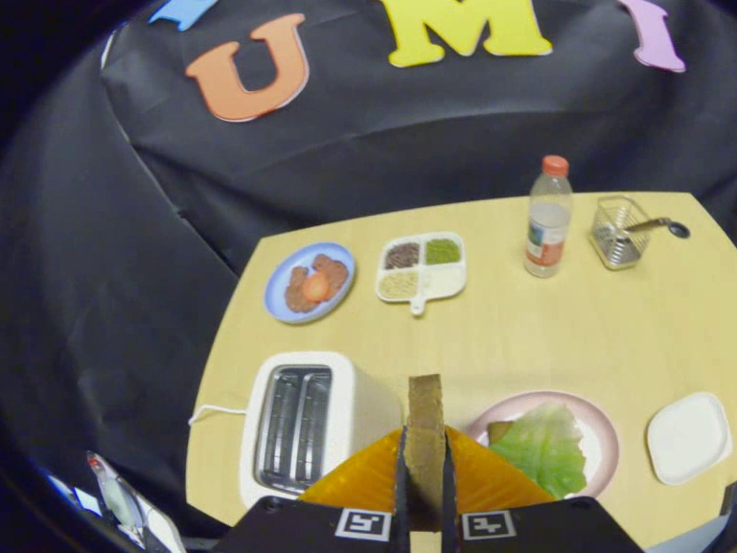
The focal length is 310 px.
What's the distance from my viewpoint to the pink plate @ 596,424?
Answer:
It's about 25.7 cm away.
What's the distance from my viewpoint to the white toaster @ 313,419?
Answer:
It's about 27.0 cm away.
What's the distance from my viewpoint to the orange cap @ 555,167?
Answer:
It's about 30.3 cm away.
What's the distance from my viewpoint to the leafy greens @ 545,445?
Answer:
It's about 25.2 cm away.
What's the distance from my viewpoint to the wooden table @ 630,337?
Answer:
It's about 32.1 cm away.
